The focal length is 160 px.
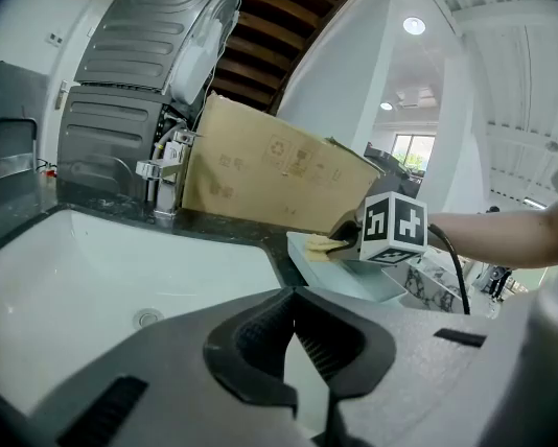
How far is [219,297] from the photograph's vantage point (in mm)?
203

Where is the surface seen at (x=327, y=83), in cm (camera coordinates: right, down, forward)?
(35.2, -105.1, 88.8)

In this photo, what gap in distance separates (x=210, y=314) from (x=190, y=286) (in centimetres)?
16.4

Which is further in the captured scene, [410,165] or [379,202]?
[410,165]

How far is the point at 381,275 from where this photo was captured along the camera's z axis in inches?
10.44

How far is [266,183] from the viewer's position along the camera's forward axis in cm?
38.9

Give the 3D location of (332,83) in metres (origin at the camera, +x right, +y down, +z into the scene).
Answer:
(0.367, -0.986, 0.826)

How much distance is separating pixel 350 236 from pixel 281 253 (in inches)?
5.71

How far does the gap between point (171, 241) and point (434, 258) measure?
4.154 ft

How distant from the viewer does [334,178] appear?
1.376 feet

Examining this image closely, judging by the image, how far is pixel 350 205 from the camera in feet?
1.63

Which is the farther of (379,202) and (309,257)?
(309,257)

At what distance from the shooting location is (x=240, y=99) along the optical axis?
1754 millimetres

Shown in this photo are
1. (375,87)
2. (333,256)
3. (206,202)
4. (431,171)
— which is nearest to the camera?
(333,256)

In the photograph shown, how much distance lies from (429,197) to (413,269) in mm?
720

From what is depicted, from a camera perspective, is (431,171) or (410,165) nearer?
(431,171)

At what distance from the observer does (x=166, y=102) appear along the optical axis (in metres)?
0.42

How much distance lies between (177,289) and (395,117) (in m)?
6.25

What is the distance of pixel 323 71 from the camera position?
0.96 meters

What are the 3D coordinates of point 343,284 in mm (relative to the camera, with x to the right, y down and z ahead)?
(113, 111, 262)

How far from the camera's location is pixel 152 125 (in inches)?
16.76

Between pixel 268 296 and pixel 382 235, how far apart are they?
0.488 feet

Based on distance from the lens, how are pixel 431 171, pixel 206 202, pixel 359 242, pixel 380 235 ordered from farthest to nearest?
1. pixel 431 171
2. pixel 206 202
3. pixel 359 242
4. pixel 380 235
